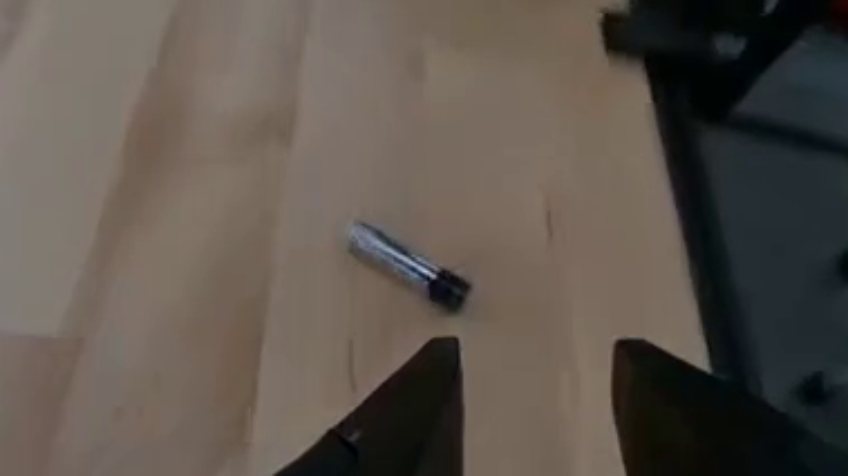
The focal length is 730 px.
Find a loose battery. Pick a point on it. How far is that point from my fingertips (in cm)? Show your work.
Where the fingertips would meet: at (537, 370), depth ≈ 11.0 cm
Loose battery: at (406, 264), depth ≈ 22.9 cm
Ahead = object depth − fingertip depth = 22.9 − 11.0 = 11.9 cm
Right of the fingertips ≈ -3.0 cm
Down from the fingertips ≈ -1.2 cm
Total distance = √(ahead² + right² + down²) = √(11.9² + (-3.0)² + (-1.2)²) = 12.3 cm
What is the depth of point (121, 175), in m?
0.218
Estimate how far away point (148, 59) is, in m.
0.244
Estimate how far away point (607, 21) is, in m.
0.329
